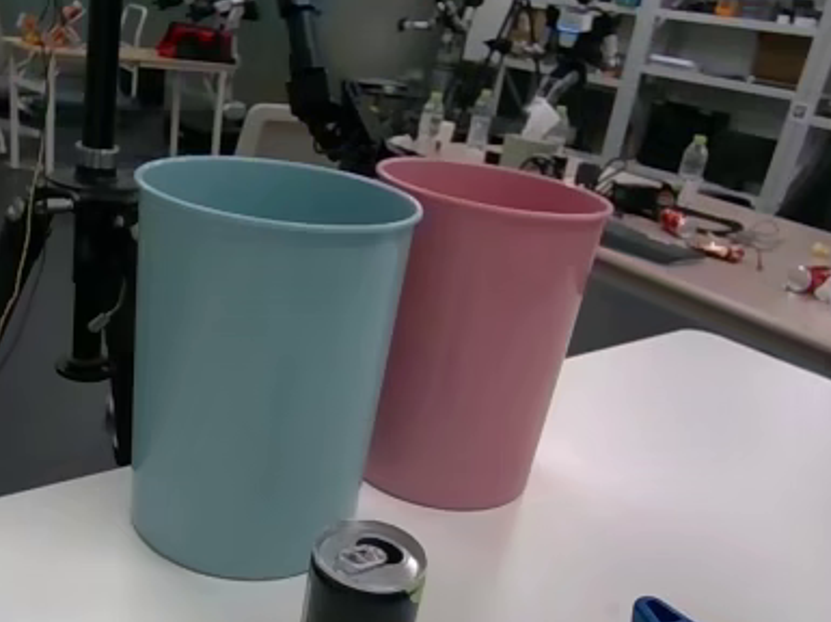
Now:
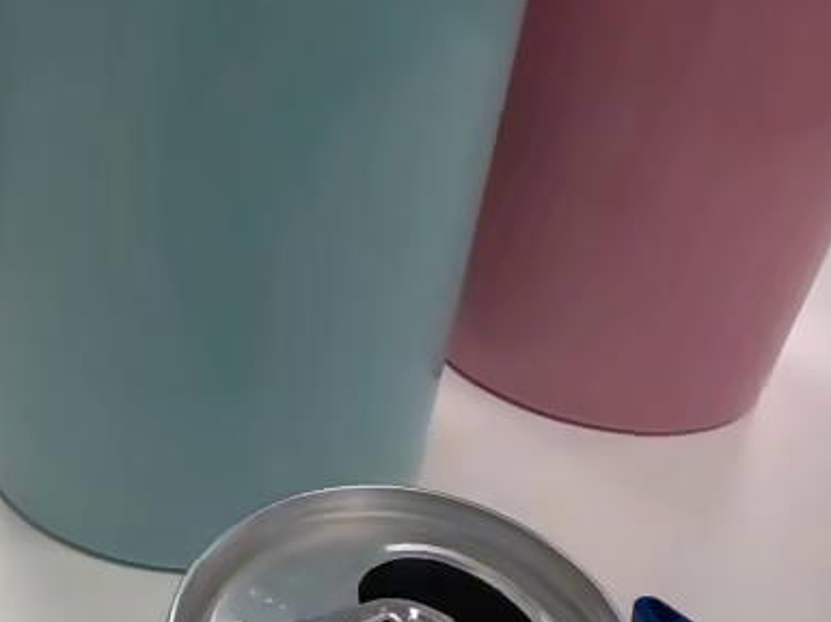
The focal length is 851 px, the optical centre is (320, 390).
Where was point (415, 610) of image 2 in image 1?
[371, 547]
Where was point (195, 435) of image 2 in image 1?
[263, 513]
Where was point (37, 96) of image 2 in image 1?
[217, 386]
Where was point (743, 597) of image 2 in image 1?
[504, 581]
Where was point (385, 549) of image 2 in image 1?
[361, 534]
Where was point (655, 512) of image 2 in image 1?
[467, 547]
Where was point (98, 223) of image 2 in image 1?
[235, 430]
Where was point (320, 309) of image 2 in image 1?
[317, 460]
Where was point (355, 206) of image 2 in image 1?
[332, 420]
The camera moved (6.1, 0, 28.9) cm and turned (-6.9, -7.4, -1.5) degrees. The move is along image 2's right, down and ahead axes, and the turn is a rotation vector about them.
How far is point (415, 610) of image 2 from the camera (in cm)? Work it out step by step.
Same point in image 1: (371, 547)
Lens distortion: small
Without the rotation = (371, 547) rotated by (6.9, 7.4, 1.5) degrees = (478, 447)
Shift in y = 447 − 610 = -163 px
Pixels from centre = 447 − 390 = 57 px
Depth = (focal length × move down − pixels from centre × move ahead) / shift = (851 × 0 − 57 × 28.9) / (-163) = (0 − 1647.3) / (-163) = -1647.3 / (-163) = 10.1 cm
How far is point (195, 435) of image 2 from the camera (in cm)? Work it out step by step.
Same point in image 1: (263, 513)
Lens distortion: small
Without the rotation = (263, 513) rotated by (6.9, 7.4, 1.5) degrees = (371, 409)
Shift in x = 371 − 195 = 176 px
Pixels from centre = 371 − 320 = 51 px
Depth = (focal length × move right − pixels from centre × move ahead) / shift = (851 × 6.1 − 51 × 28.9) / 176 = (5191.1 − 1473.9) / 176 = 3717.2 / 176 = 21.1 cm
